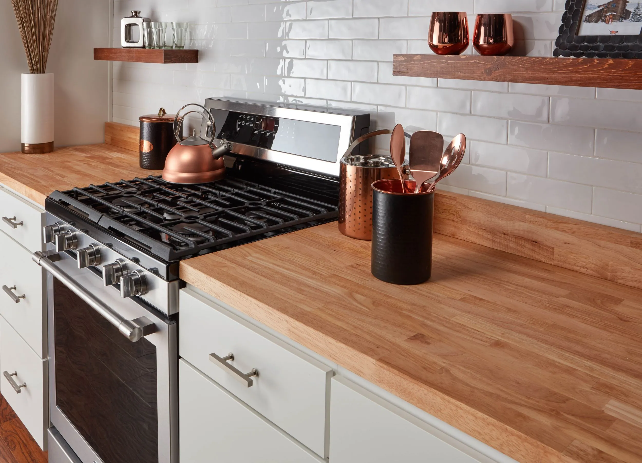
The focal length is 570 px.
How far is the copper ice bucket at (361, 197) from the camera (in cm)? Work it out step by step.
Opposite edges: (368, 154), (368, 240)
Actual size parallel to the image plane ≈ 22.4 cm
Size in the image = 240 − 154 = 86 px
Distance from the camera = focal length × actual size / size in the image = 570 × 22.4 / 86 = 148.5 cm
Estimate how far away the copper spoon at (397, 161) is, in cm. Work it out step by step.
Opposite edges: (402, 125), (402, 190)
Actual size parallel to the image plane ≈ 15.7 cm
Size in the image = 190 − 125 = 65 px
Distance from the camera = focal length × actual size / size in the image = 570 × 15.7 / 65 = 137.7 cm
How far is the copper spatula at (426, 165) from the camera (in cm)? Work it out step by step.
Opposite edges: (421, 130), (417, 192)
Actual size parallel to the image plane ≈ 15.6 cm
Size in the image = √((421 − 417)² + (192 − 130)²) = 62 px
Distance from the camera = focal length × actual size / size in the image = 570 × 15.6 / 62 = 143.4 cm
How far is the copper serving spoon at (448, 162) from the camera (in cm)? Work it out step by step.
Opposite edges: (460, 133), (432, 190)
Actual size parallel to the image plane ≈ 14.6 cm
Size in the image = √((460 − 432)² + (190 − 133)²) = 64 px
Distance from the camera = focal length × actual size / size in the image = 570 × 14.6 / 64 = 130.0 cm
